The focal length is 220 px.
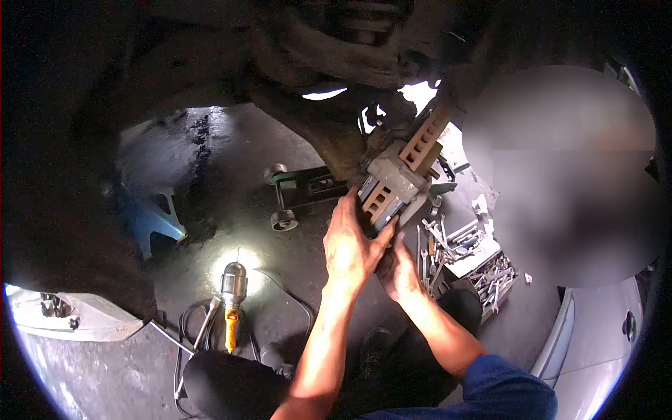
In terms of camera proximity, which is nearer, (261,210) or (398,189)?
(398,189)

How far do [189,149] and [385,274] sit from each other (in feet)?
3.291

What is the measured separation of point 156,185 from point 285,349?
2.628ft

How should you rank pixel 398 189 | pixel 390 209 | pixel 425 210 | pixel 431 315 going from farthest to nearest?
pixel 425 210 > pixel 431 315 > pixel 390 209 > pixel 398 189

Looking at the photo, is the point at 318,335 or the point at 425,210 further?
the point at 425,210

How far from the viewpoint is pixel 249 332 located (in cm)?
59.6

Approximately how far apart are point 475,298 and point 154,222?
128.0cm

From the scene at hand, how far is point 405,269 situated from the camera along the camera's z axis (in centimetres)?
33.7

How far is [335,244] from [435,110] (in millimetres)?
247

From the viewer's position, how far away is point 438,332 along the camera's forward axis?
0.325m

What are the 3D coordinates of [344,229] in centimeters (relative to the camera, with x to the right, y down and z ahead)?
(2.0, 2.0, 28.9)

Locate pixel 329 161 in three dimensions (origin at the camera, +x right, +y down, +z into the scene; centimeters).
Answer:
(0.1, -12.5, 50.5)

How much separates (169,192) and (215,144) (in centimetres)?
33.2

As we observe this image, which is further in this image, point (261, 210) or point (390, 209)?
point (261, 210)

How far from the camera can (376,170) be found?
0.254 meters

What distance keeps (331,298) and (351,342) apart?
49.9 centimetres

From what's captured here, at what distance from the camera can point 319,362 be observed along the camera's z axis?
0.290 metres

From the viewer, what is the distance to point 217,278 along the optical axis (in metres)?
0.656

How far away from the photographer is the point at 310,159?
95.9cm

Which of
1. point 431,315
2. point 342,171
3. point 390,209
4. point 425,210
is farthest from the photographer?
point 425,210

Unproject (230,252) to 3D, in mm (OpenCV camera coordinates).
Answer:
(-352, 138, 713)

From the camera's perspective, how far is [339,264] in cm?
29.8

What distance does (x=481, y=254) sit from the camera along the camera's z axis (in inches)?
35.00
